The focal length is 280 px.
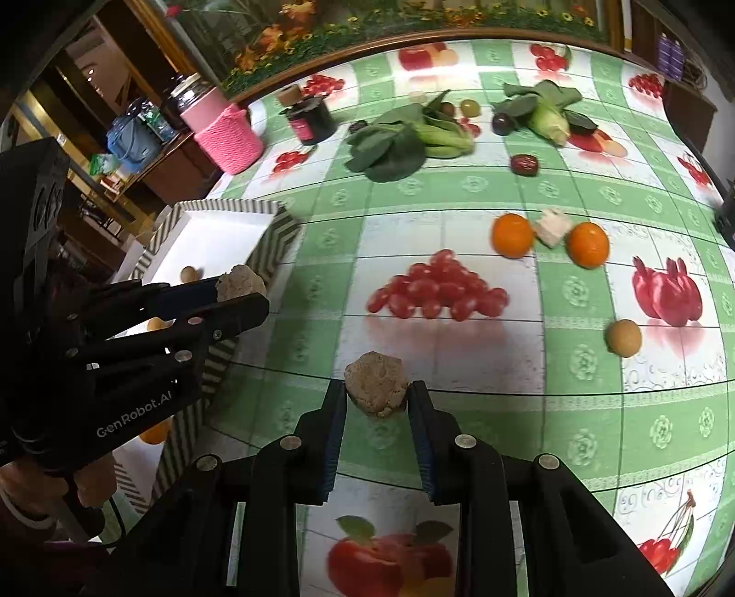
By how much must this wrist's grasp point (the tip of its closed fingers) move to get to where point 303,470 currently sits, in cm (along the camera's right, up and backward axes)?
(-2.1, -0.6, 6.2)

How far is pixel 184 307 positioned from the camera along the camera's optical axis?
0.138 m

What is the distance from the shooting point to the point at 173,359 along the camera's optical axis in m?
0.081

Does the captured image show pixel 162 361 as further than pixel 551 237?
No

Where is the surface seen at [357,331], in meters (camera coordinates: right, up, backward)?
(-0.012, -0.011, -0.194)

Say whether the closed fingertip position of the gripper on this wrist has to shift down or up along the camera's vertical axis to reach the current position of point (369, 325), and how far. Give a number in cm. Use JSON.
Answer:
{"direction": "up", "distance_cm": 3.0}

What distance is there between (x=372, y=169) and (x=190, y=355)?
0.793 feet

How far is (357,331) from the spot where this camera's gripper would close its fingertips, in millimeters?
71

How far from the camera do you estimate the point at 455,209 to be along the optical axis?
0.693 feet

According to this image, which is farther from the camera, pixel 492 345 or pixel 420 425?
pixel 492 345

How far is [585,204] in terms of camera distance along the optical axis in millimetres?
178

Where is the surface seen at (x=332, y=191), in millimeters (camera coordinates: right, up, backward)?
(-43, 128, -267)

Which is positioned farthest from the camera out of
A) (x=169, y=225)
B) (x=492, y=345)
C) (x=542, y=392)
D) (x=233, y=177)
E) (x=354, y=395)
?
(x=233, y=177)

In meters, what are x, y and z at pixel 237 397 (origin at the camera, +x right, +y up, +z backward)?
(-0.110, -0.066, -0.201)

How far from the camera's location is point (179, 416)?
174 mm

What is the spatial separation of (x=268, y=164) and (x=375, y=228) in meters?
0.247

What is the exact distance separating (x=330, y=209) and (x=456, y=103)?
242 mm

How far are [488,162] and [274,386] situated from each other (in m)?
0.272

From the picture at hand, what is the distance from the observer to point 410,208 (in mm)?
225

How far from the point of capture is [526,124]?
0.755 ft

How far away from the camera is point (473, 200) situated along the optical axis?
0.689 feet

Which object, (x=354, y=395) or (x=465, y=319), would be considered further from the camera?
(x=465, y=319)

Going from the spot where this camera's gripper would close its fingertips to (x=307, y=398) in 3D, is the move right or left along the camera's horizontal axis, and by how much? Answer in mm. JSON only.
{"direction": "left", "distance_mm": 47}

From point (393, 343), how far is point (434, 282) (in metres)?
0.051

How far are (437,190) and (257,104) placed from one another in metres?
0.451

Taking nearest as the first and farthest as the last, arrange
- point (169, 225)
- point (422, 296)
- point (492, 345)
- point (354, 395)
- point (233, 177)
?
1. point (354, 395)
2. point (492, 345)
3. point (422, 296)
4. point (169, 225)
5. point (233, 177)

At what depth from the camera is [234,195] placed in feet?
1.120
